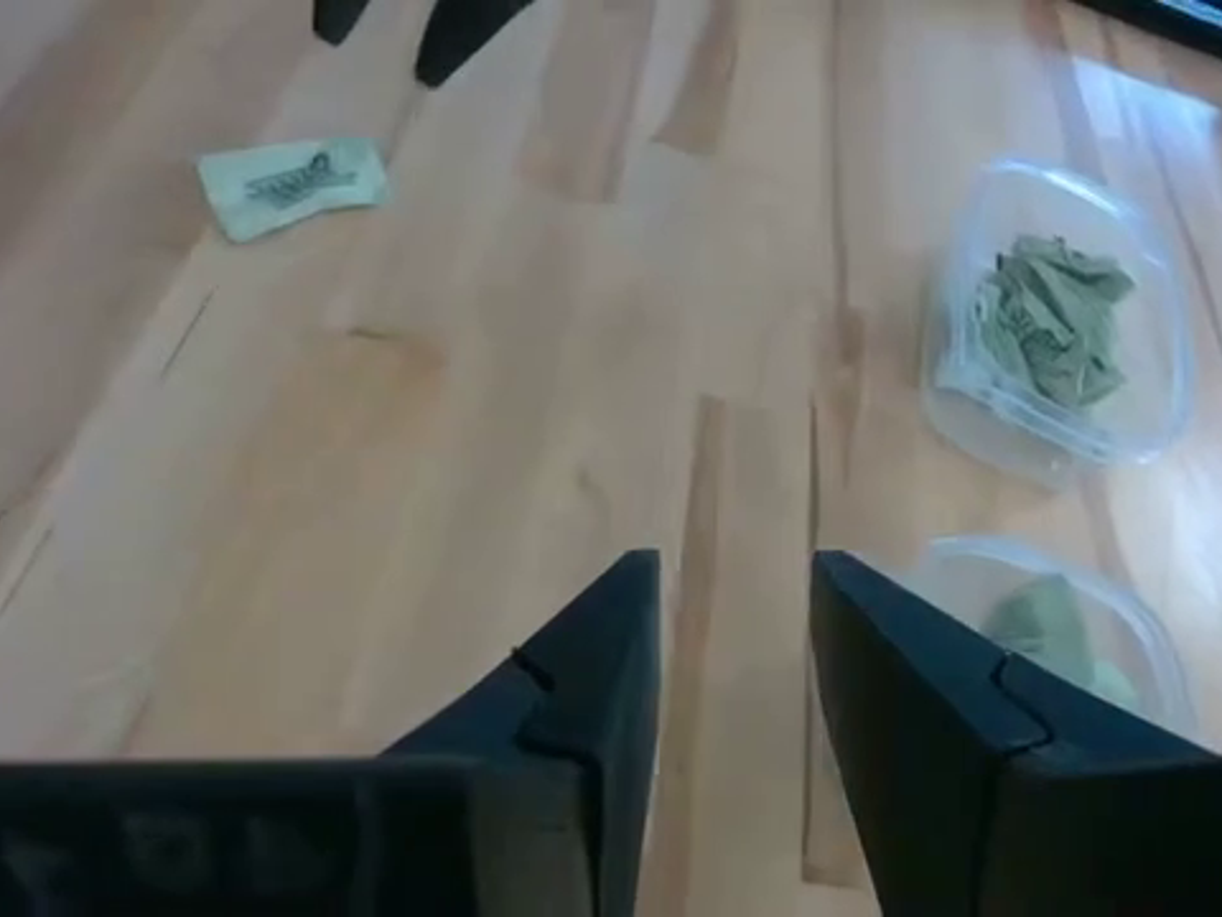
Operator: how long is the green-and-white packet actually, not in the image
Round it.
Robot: 0.06 m.
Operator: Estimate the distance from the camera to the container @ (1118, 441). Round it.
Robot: 0.29 m.
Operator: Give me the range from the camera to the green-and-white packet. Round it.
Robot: 0.29 m.
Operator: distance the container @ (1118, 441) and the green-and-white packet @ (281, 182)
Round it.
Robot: 0.31 m.
